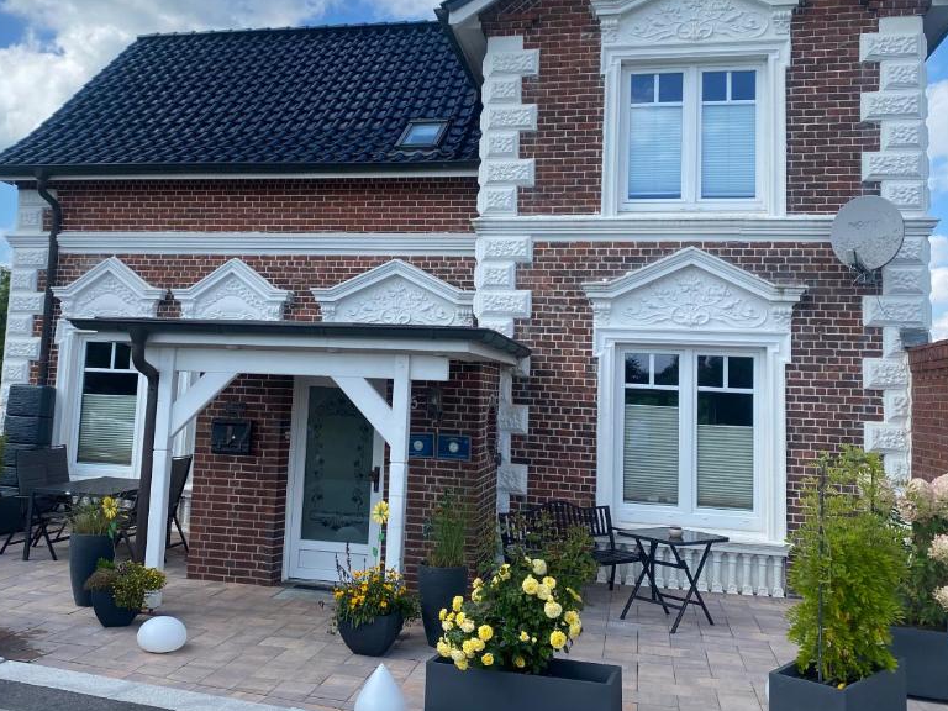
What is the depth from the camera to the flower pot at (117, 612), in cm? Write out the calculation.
Edge pixels: (90, 593), (133, 622)
True size across the line of sight ~ 41.3 cm
Size in the image = sqrt((133 - 90)**2 + (622 - 593)**2) = 52 px
Focal length ~ 920 px
Depth = focal length * true size / size in the image = 920 * 41.3 / 52 = 730.7 cm
